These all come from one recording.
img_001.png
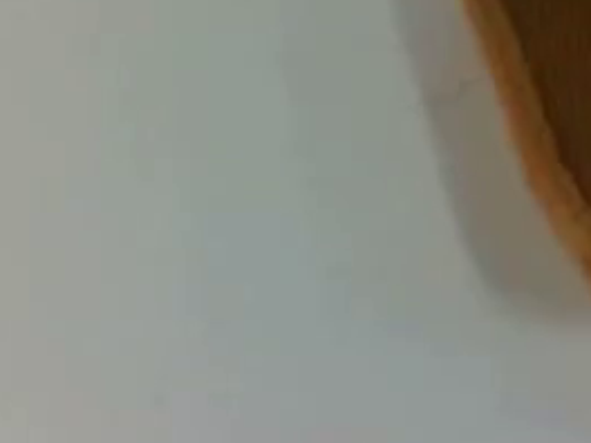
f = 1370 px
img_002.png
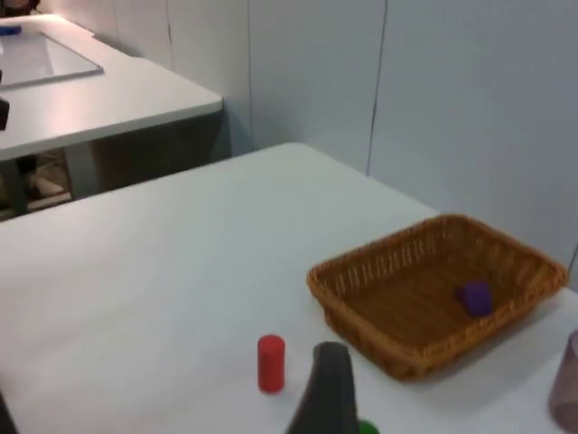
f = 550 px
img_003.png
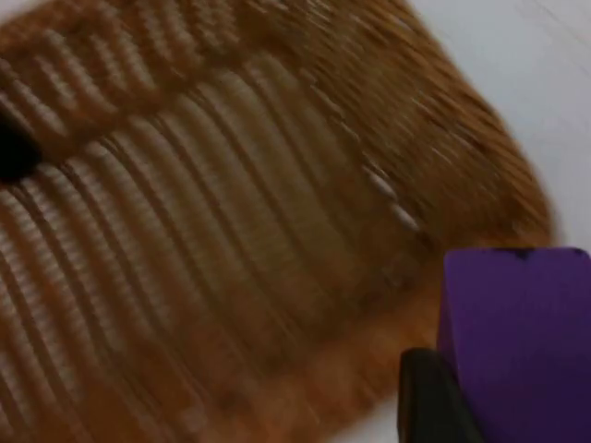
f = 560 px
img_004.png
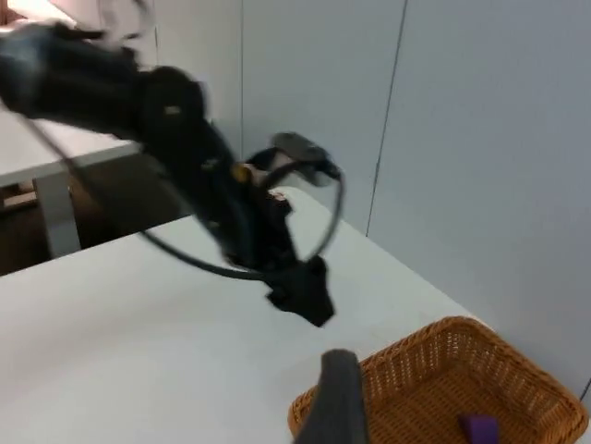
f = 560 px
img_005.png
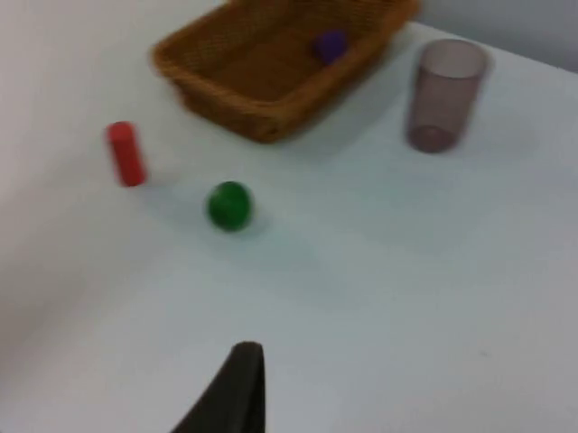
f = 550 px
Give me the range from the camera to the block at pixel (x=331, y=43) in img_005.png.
27.1 in, roughly.
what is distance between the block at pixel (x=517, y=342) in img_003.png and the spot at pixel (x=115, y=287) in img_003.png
~12.5 in
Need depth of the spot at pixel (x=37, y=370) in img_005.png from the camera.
16.9 in, roughly.
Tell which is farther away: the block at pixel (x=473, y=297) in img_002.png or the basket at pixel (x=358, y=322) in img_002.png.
the block
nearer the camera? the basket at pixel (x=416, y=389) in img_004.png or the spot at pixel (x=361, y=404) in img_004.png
Looks like the spot at pixel (x=361, y=404) in img_004.png.
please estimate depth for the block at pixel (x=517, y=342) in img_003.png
I'd estimate 4.1 in.
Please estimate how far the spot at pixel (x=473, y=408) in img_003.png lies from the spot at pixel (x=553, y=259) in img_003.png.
My estimate is 1.4 in.
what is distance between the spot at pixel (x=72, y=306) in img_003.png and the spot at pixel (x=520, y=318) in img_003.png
12.9 in
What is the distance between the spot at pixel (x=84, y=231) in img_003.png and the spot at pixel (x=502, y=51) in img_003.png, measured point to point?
Roughly 13.5 in in a straight line.
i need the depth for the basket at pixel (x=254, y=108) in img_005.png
About 21.4 in.
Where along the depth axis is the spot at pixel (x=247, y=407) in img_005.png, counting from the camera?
I'd estimate 3.5 in.
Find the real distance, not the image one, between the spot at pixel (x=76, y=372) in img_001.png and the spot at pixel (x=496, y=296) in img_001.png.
Estimated: 6.7 in.
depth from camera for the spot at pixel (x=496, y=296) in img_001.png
Depth: 22.3 in.
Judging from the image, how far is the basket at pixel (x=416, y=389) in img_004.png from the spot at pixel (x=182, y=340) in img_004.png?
Looks like 12.2 in.
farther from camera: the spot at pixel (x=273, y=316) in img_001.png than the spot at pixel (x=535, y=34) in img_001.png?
no
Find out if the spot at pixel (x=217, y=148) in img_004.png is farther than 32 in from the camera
no
